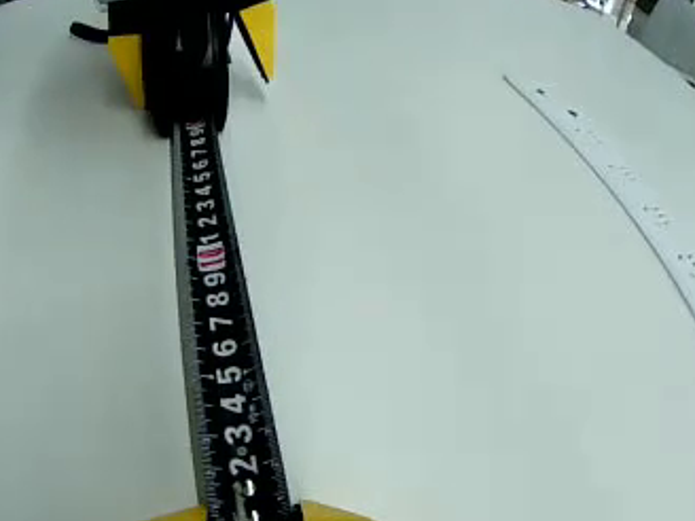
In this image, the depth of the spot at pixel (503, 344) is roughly 174 mm.
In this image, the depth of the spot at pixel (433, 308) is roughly 180 mm.
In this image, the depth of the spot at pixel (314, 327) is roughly 165 mm.
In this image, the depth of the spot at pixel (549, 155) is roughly 281 mm.
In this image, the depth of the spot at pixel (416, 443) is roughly 142 mm.
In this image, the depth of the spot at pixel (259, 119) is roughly 250 mm.
